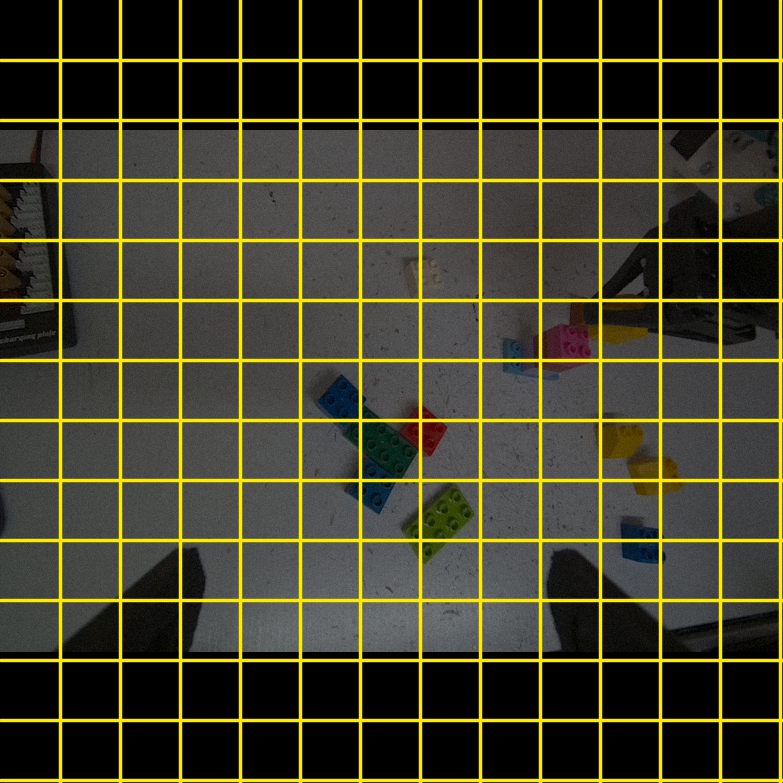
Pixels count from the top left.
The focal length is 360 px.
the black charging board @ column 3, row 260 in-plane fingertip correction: 27.4 cm to the left; 3.3 cm up.
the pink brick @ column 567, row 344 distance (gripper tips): 30.9 cm.
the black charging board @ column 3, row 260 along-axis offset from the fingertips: 20.6 cm.
